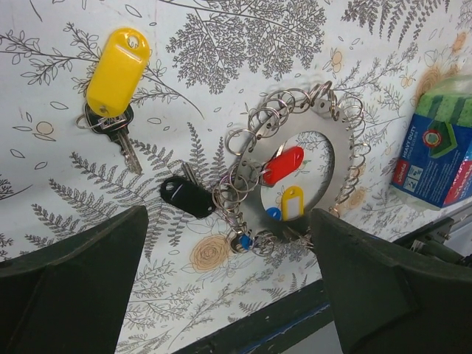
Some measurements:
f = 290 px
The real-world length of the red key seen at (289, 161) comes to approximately 42 mm.
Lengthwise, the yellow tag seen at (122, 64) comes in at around 49 mm.
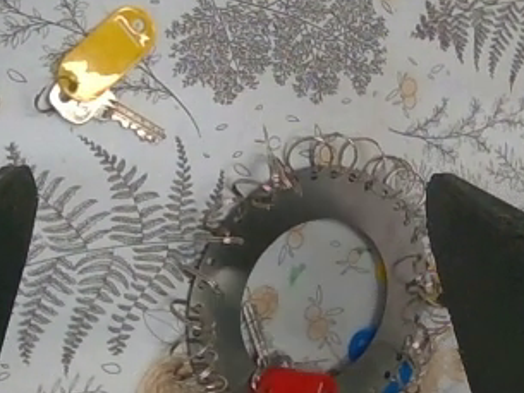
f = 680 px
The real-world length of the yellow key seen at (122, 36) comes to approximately 48 mm.
